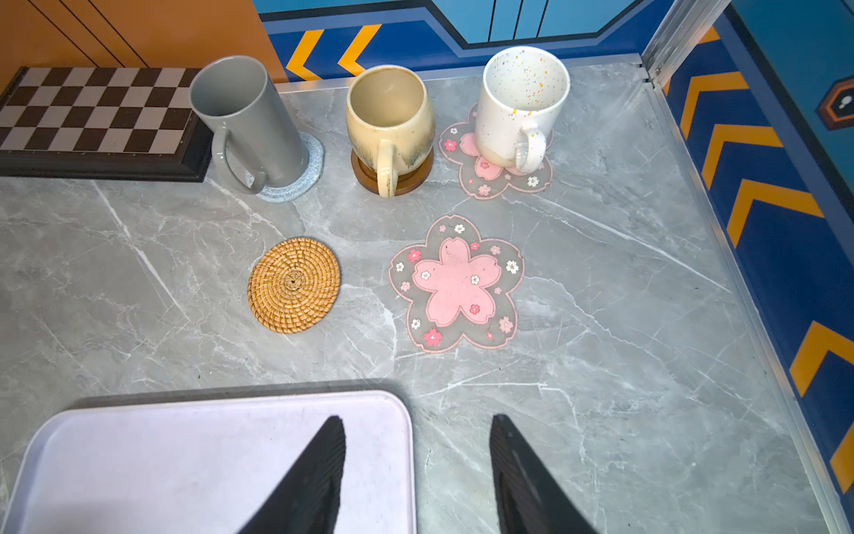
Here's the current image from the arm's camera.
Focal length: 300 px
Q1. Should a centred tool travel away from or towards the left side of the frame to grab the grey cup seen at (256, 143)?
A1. towards

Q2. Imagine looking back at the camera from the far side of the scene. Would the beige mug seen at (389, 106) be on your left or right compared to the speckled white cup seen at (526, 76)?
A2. right

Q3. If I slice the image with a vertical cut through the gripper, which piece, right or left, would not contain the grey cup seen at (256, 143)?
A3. right

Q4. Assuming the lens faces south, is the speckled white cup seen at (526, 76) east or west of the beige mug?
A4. west

